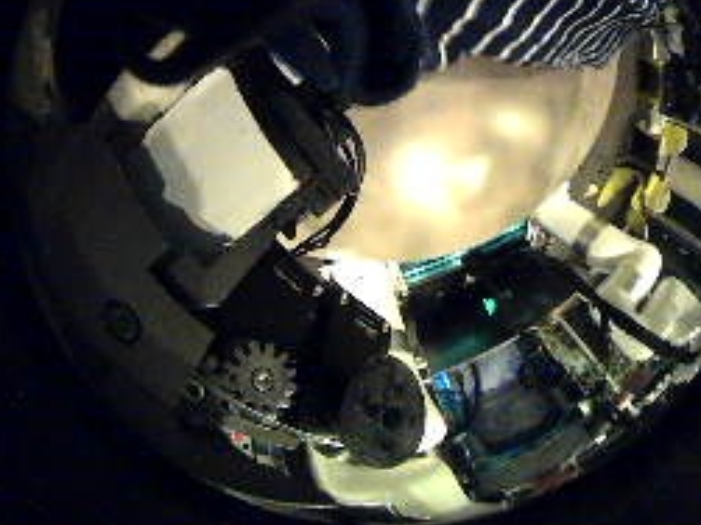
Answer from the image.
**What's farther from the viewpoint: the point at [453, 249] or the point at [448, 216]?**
The point at [453, 249].

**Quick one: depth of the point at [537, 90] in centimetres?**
About 14.6 cm.

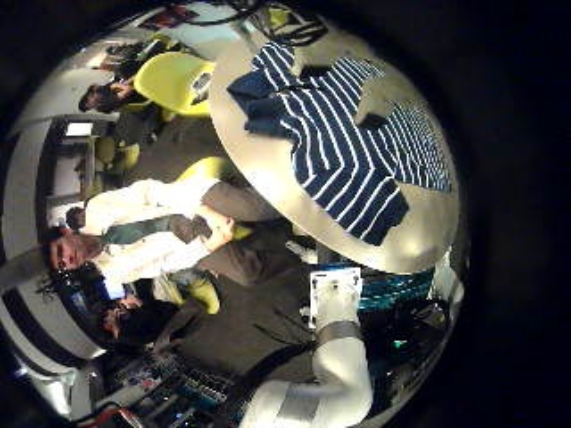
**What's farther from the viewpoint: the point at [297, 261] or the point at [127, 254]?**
The point at [297, 261].

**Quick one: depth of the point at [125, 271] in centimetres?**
About 52.2 cm.

